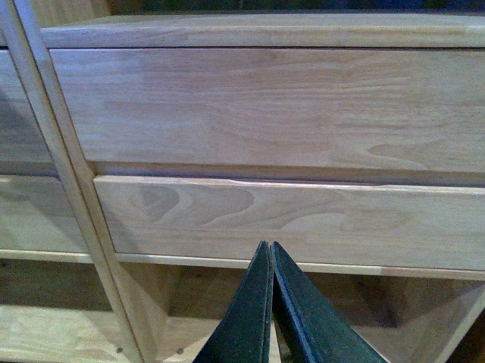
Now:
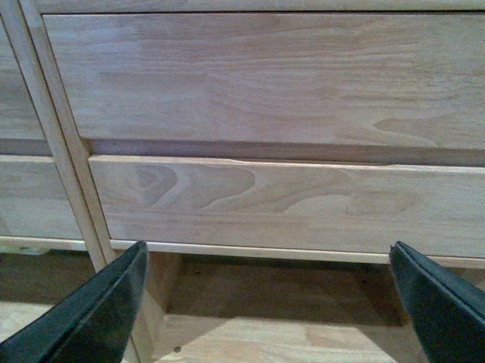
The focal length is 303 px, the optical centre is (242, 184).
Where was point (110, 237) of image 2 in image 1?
[115, 251]
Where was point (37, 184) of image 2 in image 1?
[44, 202]
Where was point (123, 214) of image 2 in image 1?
[127, 230]
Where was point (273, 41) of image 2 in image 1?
[271, 74]
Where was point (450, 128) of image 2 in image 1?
[440, 153]
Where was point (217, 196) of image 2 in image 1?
[218, 214]
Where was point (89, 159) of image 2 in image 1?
[94, 180]
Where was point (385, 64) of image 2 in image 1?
[377, 95]
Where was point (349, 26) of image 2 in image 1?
[343, 61]
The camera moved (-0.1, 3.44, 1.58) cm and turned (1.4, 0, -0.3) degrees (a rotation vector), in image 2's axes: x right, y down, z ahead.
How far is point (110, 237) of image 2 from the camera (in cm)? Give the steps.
In image 1: (115, 251)
Lens distortion: small
Without the rotation = (115, 251) rotated by (-1.4, 0, 0.3) degrees = (114, 258)
Shift in y = 258 − 237 = 21 px
Pixels from centre = 258 − 184 = 74 px
Depth = (focal length × move down − pixels from centre × move ahead) ÷ shift = (303 × 3.44 − 74 × 1.58) ÷ 21 = (1042.32 − 116.92) ÷ 21 = 925.4 ÷ 21 = 44.1 cm
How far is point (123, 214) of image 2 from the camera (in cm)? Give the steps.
In image 1: (127, 230)
Lens distortion: small
Without the rotation = (127, 230) rotated by (-1.4, 0, 0.3) degrees = (126, 237)
Shift in y = 237 − 214 = 23 px
Pixels from centre = 237 − 184 = 53 px
Depth = (focal length × move down − pixels from centre × move ahead) ÷ shift = (303 × 3.44 − 53 × 1.58) ÷ 23 = (1042.32 − 83.74) ÷ 23 = 958.58 ÷ 23 = 41.7 cm
